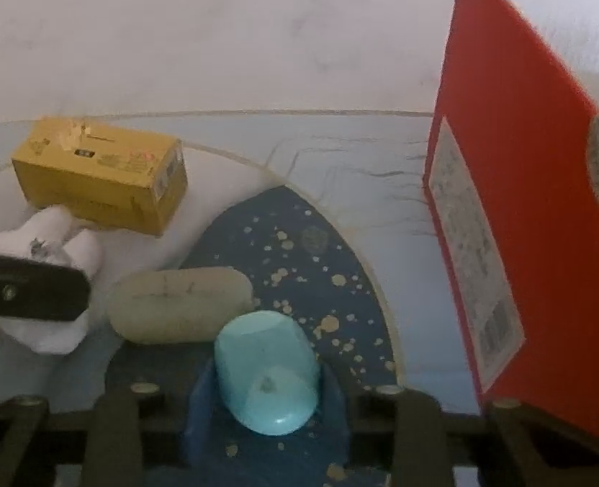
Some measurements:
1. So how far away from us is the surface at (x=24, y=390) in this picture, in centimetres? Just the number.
17
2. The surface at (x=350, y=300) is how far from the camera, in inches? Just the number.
8
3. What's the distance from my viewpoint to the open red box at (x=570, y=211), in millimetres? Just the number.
116
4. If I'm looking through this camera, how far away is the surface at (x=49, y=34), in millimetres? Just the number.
341
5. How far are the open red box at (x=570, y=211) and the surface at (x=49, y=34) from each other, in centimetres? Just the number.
36
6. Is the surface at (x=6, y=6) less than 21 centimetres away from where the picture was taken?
no
